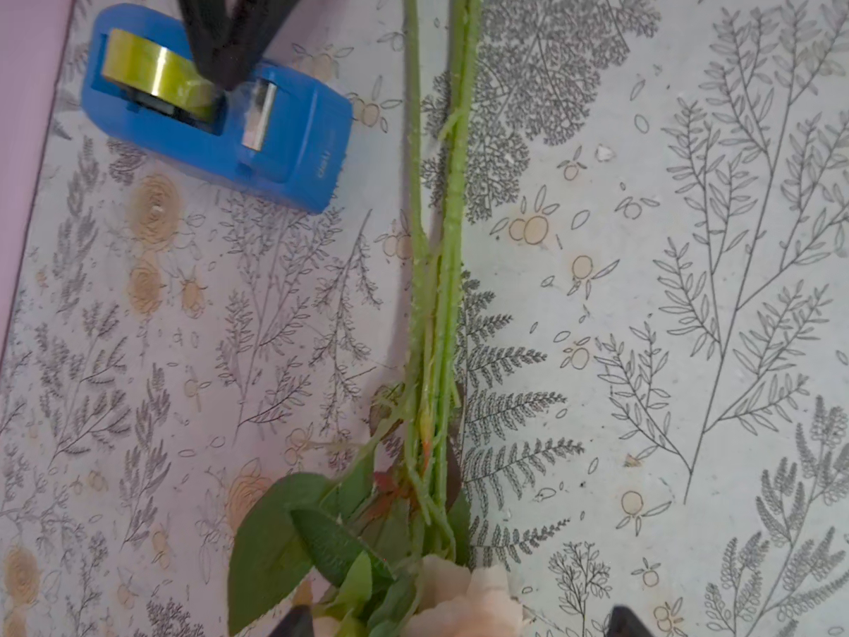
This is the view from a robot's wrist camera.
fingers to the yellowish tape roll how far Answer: 0.215 m.
